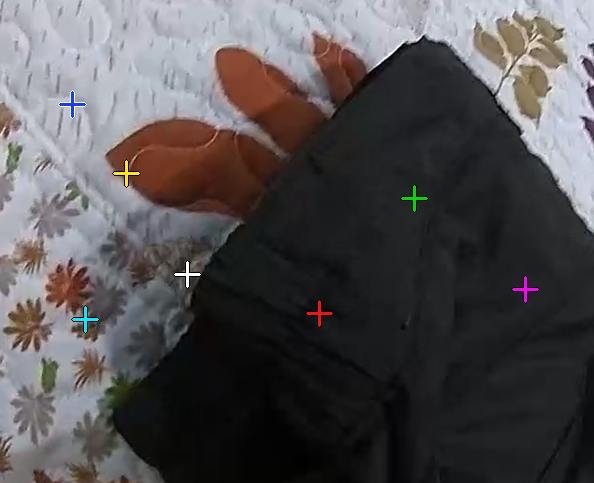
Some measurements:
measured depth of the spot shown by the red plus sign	12.3 cm.
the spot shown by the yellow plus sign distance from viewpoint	16.2 cm.
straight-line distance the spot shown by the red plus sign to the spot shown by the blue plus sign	10.1 cm.
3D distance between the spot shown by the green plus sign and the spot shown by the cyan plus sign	9.6 cm.
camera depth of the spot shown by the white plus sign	16.4 cm.
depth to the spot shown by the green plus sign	14.3 cm.
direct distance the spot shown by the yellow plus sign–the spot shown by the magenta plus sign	12.4 cm.
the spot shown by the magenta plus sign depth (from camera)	15.8 cm.
